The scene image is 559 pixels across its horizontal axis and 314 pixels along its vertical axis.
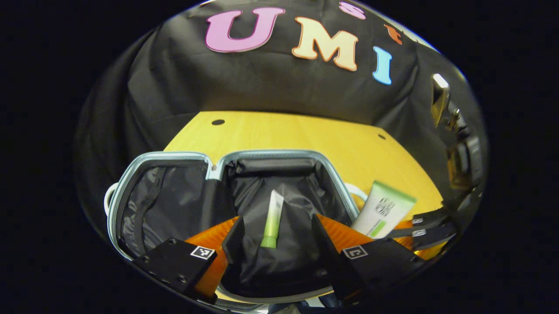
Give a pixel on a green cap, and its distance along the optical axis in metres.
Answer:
(269, 241), 0.181 metres

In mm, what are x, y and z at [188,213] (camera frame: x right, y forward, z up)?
(-152, 181, -102)

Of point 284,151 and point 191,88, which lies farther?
point 191,88

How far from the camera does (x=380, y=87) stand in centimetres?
51.7

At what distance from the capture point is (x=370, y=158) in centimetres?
45.6

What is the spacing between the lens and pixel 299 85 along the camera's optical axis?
1.725 feet

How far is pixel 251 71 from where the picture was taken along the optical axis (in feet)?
1.49

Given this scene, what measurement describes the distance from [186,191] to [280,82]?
1.834ft

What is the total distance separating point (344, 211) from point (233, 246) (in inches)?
7.63

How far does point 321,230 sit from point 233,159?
8.99 inches

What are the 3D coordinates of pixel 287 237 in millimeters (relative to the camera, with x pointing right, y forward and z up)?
(13, 200, -146)

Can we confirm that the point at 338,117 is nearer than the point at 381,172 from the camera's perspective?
No

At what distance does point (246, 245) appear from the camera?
0.584ft

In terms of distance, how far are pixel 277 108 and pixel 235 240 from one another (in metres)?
0.62

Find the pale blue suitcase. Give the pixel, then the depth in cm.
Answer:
(288, 153), 29.8 cm

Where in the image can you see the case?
(170, 196)

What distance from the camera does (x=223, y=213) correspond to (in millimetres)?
186

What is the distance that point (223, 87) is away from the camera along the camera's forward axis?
0.49 meters

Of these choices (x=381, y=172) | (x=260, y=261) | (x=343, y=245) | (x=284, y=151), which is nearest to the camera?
(x=343, y=245)

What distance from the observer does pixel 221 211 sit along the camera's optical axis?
7.18 inches
